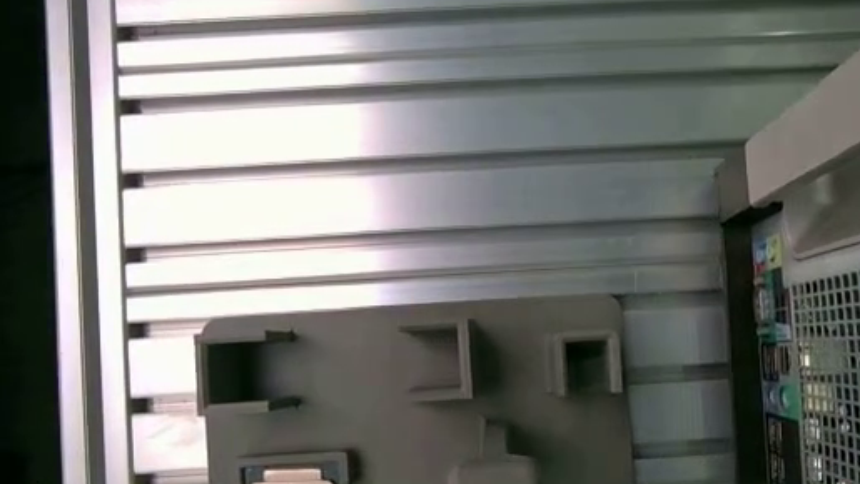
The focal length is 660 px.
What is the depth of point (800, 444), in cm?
29.6
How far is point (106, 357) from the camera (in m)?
0.345
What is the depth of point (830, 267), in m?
0.259
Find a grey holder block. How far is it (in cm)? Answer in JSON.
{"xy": [581, 359], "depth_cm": 33.4}
